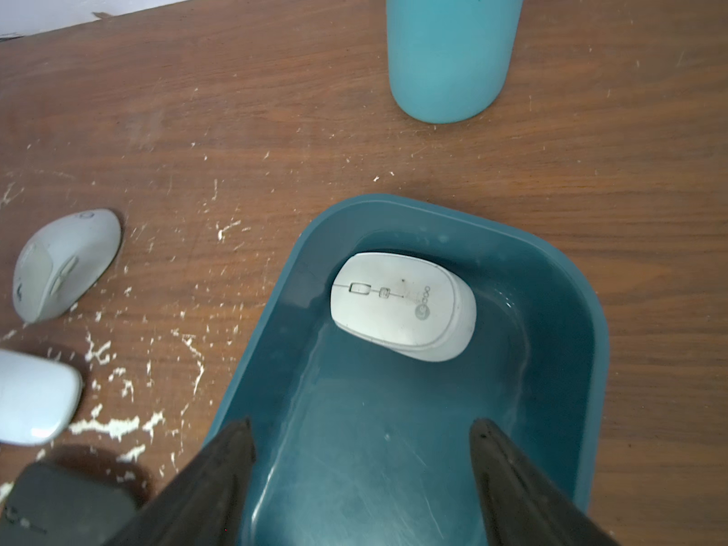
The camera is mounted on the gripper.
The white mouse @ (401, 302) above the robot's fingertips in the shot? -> yep
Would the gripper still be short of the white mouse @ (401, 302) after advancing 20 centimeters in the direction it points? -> nope
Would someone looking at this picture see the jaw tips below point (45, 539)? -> nope
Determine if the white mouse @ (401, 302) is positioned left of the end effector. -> nope
